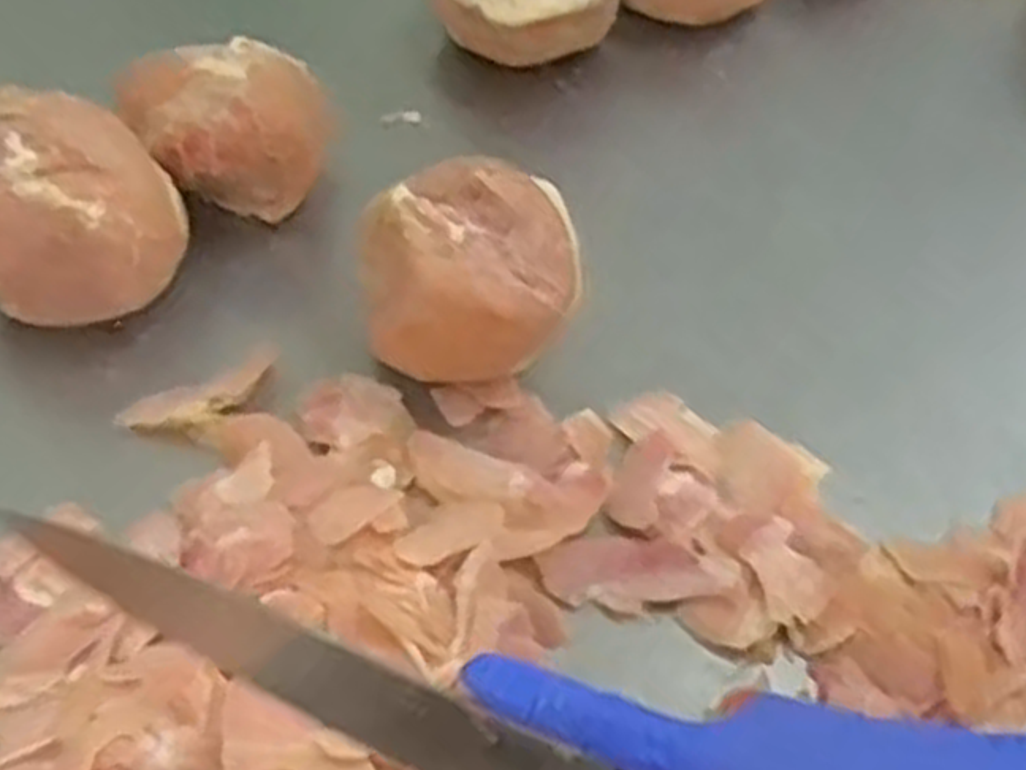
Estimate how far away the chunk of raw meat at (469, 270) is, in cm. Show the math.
Endpoints: (469, 156), (469, 384)
True size ≈ 12.2 cm
Apparent size = 384 − 156 = 228 px
Focal length ≈ 1250 px
Depth = focal length × true size ÷ apparent size = 1250 × 12.2 ÷ 228 = 66.9 cm
